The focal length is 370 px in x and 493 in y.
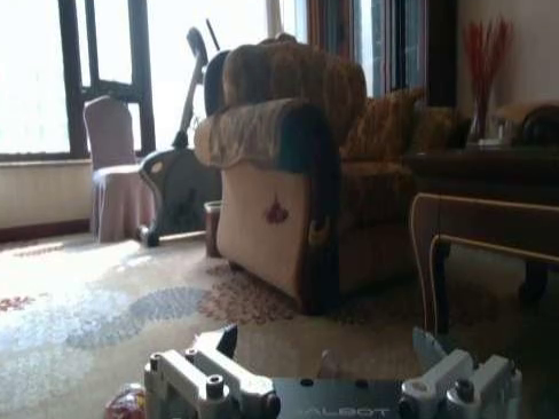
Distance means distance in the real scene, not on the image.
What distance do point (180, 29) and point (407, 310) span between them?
3207mm

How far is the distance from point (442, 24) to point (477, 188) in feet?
8.285

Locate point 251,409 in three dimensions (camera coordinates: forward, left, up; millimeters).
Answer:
(120, 9, -48)

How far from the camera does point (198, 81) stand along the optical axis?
307.5cm

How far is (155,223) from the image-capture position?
9.380 feet

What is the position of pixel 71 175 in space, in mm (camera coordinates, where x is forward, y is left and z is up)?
(3270, 1741, 212)

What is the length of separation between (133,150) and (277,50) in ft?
6.139

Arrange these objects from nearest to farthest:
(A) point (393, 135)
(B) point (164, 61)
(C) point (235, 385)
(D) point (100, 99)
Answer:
(C) point (235, 385) → (A) point (393, 135) → (D) point (100, 99) → (B) point (164, 61)

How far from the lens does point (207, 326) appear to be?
1.482 metres

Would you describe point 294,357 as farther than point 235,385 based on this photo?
Yes

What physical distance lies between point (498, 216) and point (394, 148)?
3.358 ft

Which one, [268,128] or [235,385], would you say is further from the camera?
[268,128]

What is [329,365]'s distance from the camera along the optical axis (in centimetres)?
108.7

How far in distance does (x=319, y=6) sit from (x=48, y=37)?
2.617 meters

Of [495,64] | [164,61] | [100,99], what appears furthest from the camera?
[164,61]

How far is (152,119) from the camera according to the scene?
146.29 inches

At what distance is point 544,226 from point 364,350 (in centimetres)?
61.8

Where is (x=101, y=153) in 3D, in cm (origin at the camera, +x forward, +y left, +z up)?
(327.2, 149.9, 35.1)

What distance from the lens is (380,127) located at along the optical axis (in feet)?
6.686

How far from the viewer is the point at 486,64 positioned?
113.84 inches

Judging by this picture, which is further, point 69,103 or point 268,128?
point 69,103

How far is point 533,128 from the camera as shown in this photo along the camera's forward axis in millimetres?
1958

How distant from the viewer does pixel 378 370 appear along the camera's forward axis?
3.700 ft
